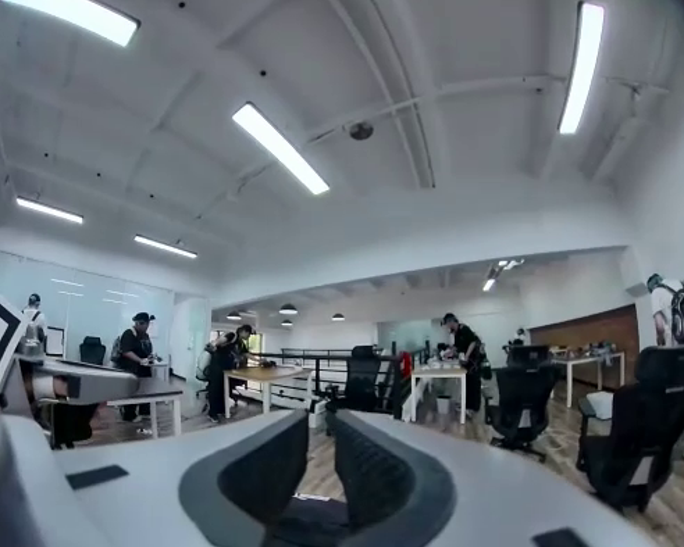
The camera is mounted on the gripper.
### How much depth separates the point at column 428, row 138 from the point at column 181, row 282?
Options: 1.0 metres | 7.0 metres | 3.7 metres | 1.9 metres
1.9 metres

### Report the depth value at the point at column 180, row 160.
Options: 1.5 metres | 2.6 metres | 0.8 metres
2.6 metres

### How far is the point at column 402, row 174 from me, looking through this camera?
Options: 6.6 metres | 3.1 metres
3.1 metres

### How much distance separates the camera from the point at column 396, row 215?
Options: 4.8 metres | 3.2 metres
3.2 metres

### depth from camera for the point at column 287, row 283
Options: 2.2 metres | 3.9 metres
3.9 metres

